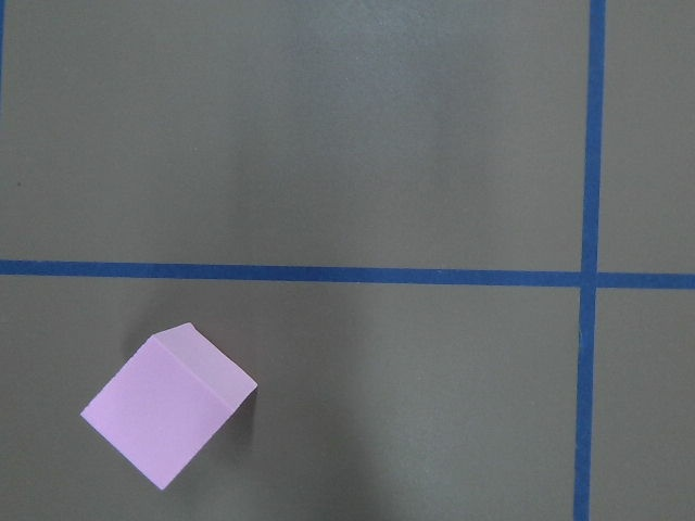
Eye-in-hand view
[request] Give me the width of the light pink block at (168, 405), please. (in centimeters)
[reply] I'd say 6.1 cm.
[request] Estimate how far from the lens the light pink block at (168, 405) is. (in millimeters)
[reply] Looks like 267 mm.
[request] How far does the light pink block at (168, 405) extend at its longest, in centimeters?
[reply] 8.5 cm end to end.
